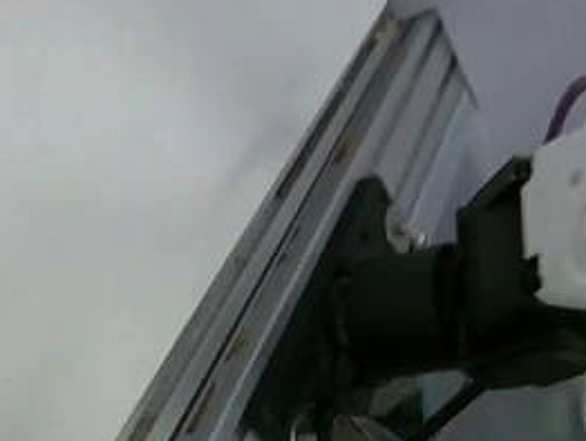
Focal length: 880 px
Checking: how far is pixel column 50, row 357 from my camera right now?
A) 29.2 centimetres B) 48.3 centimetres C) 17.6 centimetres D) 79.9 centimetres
A
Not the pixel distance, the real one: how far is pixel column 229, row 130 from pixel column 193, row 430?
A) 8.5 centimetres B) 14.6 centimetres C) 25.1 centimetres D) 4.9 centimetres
B
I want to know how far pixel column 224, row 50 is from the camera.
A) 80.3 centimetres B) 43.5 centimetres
B
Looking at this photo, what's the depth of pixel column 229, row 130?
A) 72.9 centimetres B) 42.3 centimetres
B
